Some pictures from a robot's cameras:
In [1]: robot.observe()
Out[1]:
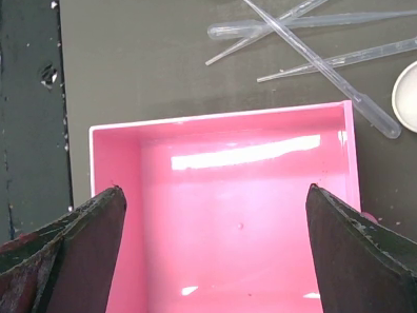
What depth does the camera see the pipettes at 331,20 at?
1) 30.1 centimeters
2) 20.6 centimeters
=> 1
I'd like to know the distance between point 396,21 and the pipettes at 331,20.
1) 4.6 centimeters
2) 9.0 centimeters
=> 1
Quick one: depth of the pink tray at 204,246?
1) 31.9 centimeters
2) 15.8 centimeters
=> 1
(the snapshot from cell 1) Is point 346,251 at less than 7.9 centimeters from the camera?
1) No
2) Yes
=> 1
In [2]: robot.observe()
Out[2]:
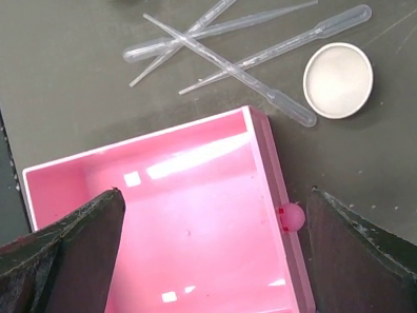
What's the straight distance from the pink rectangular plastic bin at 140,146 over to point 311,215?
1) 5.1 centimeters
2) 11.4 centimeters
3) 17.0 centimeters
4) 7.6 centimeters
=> 3
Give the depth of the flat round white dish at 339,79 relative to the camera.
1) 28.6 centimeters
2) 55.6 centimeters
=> 1
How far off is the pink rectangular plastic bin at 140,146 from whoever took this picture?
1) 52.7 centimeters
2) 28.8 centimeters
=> 2
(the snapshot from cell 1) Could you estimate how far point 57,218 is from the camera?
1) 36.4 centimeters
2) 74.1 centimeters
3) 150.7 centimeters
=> 1
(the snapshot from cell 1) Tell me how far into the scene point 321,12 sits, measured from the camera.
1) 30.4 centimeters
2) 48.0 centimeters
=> 1
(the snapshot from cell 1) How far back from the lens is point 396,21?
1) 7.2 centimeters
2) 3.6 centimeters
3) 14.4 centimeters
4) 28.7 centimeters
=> 4
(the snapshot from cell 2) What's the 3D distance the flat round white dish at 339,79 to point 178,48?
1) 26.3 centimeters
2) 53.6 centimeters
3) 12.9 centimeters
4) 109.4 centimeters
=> 3
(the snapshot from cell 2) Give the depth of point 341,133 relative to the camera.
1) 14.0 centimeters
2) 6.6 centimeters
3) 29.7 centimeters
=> 3
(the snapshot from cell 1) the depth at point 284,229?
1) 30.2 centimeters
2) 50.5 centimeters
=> 1
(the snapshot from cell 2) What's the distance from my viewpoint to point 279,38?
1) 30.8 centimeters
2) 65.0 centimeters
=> 1
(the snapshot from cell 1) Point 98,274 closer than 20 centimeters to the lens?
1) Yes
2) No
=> 1
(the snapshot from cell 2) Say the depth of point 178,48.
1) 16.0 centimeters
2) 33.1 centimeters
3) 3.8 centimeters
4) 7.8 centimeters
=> 2
